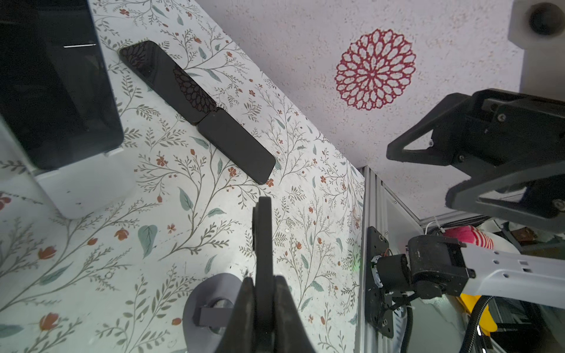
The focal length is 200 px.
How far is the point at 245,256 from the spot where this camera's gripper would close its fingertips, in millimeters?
200

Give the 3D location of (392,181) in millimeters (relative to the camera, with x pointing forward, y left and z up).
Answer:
(643, -413, -21)

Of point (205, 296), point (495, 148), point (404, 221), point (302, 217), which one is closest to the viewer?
point (495, 148)

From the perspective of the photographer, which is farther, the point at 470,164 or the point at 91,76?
the point at 470,164

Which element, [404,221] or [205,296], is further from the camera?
[404,221]

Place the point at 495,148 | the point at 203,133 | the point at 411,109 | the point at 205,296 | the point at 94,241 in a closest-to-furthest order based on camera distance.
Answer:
the point at 495,148
the point at 94,241
the point at 205,296
the point at 203,133
the point at 411,109

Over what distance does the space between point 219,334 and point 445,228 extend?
759 millimetres

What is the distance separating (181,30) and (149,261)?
41.4cm

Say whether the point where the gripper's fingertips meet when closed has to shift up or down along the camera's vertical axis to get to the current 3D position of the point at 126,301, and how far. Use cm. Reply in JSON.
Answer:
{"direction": "down", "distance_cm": 6.8}

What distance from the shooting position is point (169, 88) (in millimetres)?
321

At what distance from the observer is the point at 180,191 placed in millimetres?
270

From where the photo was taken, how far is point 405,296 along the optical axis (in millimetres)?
383

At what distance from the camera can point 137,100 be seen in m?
0.29

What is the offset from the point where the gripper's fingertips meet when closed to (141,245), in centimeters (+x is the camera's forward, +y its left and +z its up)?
(12.7, 13.8, -2.3)

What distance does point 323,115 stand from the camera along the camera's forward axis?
59.1cm

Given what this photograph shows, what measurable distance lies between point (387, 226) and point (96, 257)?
61.5 cm

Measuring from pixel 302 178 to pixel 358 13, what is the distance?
35.5cm

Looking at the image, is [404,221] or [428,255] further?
[404,221]

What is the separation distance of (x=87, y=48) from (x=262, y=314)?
20.9cm

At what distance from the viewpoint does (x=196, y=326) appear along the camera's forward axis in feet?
0.71

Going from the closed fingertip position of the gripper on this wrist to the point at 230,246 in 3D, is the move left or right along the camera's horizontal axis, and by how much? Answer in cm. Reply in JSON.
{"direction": "left", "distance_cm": 4.8}

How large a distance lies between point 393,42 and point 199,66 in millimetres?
422

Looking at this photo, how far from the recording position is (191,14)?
0.45 meters

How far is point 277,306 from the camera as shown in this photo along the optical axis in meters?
0.07

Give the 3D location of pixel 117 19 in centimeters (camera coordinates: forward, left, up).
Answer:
(32.9, 24.6, 24.3)

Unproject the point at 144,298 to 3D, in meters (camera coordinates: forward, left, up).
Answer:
(0.205, 0.125, -0.120)

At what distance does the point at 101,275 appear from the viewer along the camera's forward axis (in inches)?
7.64
